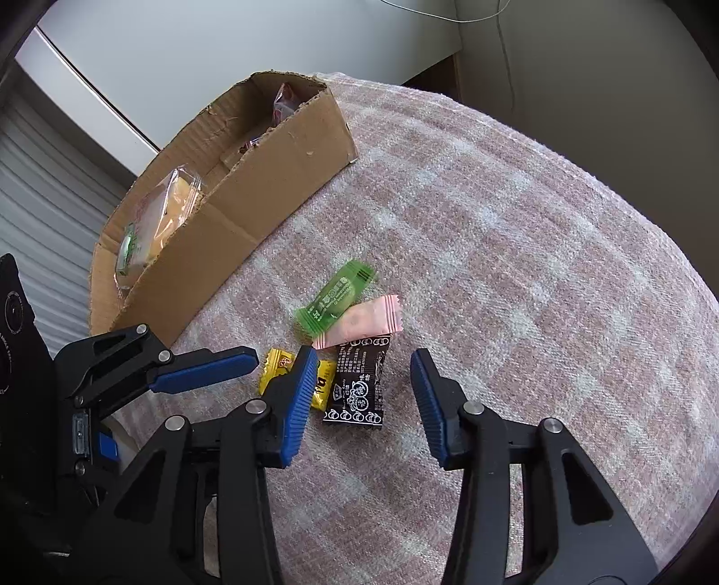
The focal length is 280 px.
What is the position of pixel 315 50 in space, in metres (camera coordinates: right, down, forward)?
(-0.066, -0.337, 0.289)

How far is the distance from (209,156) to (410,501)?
34.6cm

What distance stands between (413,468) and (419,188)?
0.519 feet

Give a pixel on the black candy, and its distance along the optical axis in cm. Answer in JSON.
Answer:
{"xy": [360, 387], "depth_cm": 12.2}

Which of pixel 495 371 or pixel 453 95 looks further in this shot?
pixel 453 95

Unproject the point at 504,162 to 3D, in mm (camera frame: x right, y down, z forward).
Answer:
(95, -81, 153)

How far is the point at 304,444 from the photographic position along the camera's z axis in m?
0.129

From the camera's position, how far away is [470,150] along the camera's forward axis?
0.163 m

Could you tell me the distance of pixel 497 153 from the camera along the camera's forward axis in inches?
6.17

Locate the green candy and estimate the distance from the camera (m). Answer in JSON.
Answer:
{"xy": [335, 302], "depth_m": 0.146}

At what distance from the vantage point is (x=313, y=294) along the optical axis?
6.37 inches

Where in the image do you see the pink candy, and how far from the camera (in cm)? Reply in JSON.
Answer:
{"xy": [360, 326], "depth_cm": 13.8}

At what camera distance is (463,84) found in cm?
52.9

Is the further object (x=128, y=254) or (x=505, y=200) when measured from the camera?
(x=128, y=254)

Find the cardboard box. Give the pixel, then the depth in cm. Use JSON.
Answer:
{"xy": [252, 189], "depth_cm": 15.1}

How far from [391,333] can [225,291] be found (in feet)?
0.412

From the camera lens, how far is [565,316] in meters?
0.111

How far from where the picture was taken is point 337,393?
4.92 inches

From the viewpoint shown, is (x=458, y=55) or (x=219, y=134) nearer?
(x=219, y=134)

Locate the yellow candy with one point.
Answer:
[288,367]

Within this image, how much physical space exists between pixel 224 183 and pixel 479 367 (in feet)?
0.536

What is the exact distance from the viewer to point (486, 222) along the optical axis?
142 millimetres
